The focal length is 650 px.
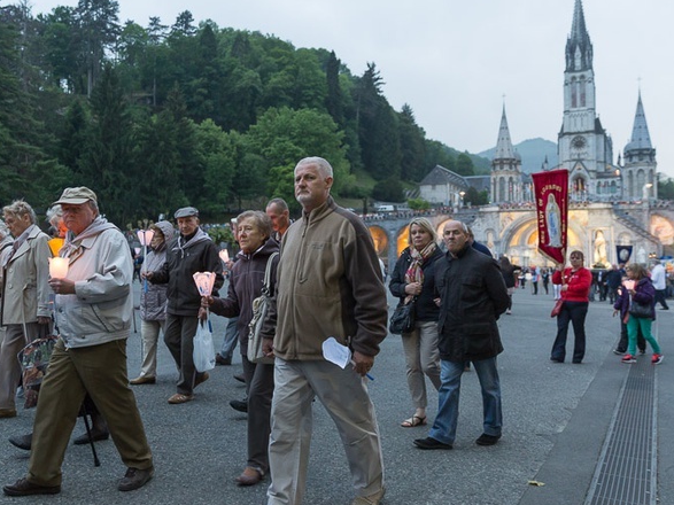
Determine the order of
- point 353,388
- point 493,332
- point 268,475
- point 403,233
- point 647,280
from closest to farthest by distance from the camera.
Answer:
point 353,388, point 268,475, point 493,332, point 647,280, point 403,233

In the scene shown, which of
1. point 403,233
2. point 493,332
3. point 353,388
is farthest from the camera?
point 403,233

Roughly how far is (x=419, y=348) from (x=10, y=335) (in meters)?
3.51

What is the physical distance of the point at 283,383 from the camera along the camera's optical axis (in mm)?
3656

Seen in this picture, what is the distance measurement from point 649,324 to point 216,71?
73.2 metres

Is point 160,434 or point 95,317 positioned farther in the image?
point 160,434

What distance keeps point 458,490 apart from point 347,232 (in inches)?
73.2

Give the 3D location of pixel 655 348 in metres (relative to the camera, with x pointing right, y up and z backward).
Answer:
(4.81, -1.45, -9.69)

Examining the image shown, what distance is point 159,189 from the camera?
50356 millimetres

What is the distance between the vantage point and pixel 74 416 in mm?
3999

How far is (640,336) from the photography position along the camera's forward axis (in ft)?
34.5

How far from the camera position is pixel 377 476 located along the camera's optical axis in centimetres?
375

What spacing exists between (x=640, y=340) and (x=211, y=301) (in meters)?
8.18

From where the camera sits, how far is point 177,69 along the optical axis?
254ft

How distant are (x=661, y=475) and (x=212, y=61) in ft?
255

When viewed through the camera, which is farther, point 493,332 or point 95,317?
point 493,332

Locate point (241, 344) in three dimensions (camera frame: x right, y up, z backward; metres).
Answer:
(-0.76, -0.74, -5.16)

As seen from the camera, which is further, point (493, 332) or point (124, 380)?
point (493, 332)

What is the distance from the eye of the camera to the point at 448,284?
530cm

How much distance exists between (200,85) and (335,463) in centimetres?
7568

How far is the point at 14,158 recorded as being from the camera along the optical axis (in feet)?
122

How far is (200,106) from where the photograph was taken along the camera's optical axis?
75639mm

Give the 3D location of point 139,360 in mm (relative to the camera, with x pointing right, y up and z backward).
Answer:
(-2681, -1475, -8827)
